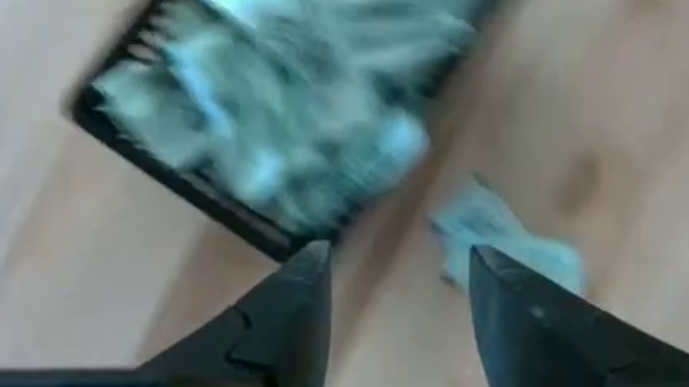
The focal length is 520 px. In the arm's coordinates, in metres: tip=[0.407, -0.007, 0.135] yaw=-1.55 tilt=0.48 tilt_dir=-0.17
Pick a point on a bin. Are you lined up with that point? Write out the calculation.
Bin: at (302, 67)
Going straight down, the gripper lands at: (355, 258)
Gap right in the image ≈ -0.025 m
Gap up in the image ≈ 0.068 m
Image right, in the arm's axes = (cos(yaw), sin(yaw)) = (cos(-1.55), sin(-1.55)) = (0.021, -1.000)
Image up, in the arm's axes = (-sin(yaw), cos(yaw)) = (1.000, 0.021)
Move = gap right × image right + gap up × image up = -0.025 × (0.021, -1.000) + 0.068 × (1.000, 0.021) = (0.067, 0.026) m
Goal = tip + move = (0.407, -0.007) + (0.067, 0.026) = (0.474, 0.019) m
Distance to move = √(0.067² + 0.026²) = 0.072 m
Lined up (within 0.02 m)? 0.072 ≥ 0.02, so no
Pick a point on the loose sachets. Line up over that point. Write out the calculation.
Loose sachets: at (508, 235)
Going straight down, the gripper lands at: (355, 258)
Gap right in the image ≈ 0.073 m
Gap up in the image ≈ 0.010 m
Image right, in the arm's axes = (cos(yaw), sin(yaw)) = (cos(-1.55), sin(-1.55)) = (0.021, -1.000)
Image up, in the arm's axes = (-sin(yaw), cos(yaw)) = (1.000, 0.021)
Move = gap right × image right + gap up × image up = 0.073 × (0.021, -1.000) + 0.010 × (1.000, 0.021) = (0.012, -0.073) m
Goal = tip + move = (0.407, -0.007) + (0.012, -0.073) = (0.419, -0.080) m
Distance to move = √(0.012² + (-0.073)²) = 0.074 m
Lined up to begin with (within 0.02 m)? 0.074 ≥ 0.02, so no
